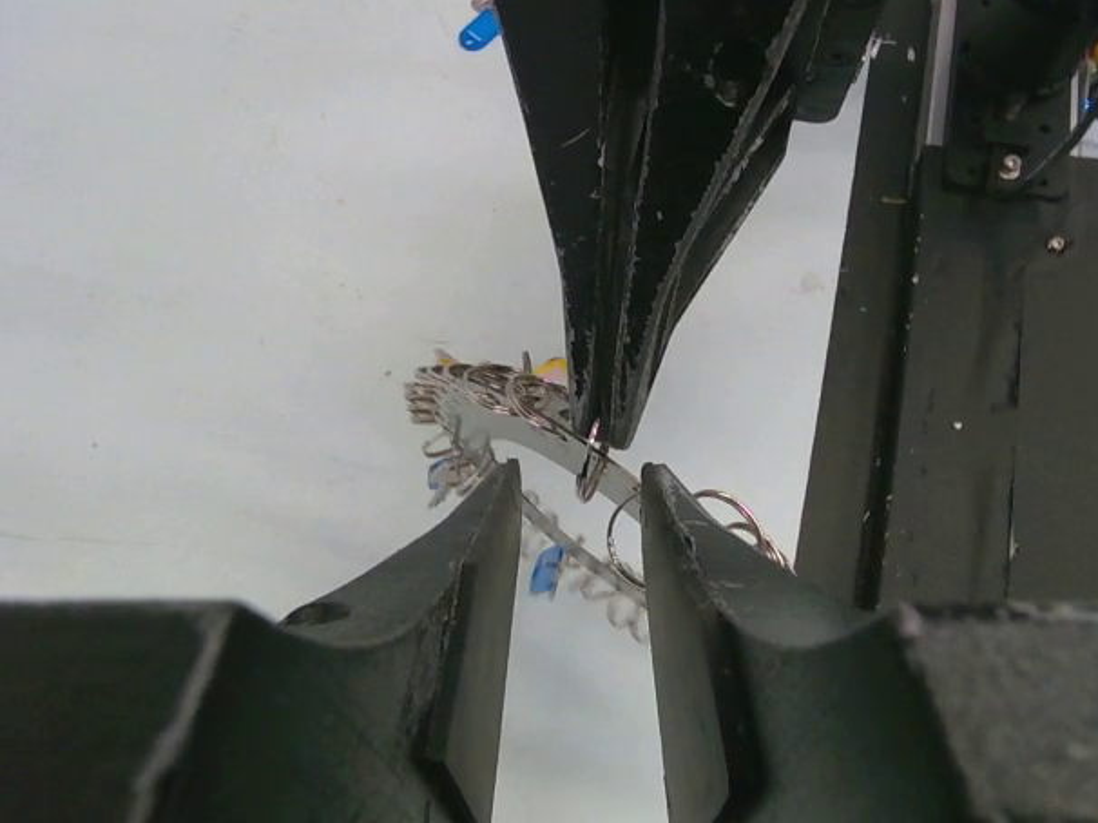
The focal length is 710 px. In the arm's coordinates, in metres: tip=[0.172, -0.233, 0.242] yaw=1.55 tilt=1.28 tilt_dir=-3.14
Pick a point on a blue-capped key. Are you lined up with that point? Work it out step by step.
Blue-capped key: pixel (549, 564)
Going straight down, the gripper lands at: (628, 600)
Gap right in the picture ≈ -0.041 m
Gap up in the picture ≈ 0.019 m
Picture right, in the arm's axes = (cos(yaw), sin(yaw)) = (cos(1.55), sin(1.55)) = (0.021, 1.000)
Picture up, in the arm's axes = (-sin(yaw), cos(yaw)) = (-1.000, 0.021)
Move = gap right × picture right + gap up × picture up = -0.041 × (0.021, 1.000) + 0.019 × (-1.000, 0.021) = (-0.020, -0.041) m
Target = tip + move = (0.172, -0.233) + (-0.020, -0.041) = (0.152, -0.274) m
Length of the move = √((-0.020)² + (-0.041)²) = 0.046 m
Lined up (within 0.02 m)? 0.046 ≥ 0.02, so no
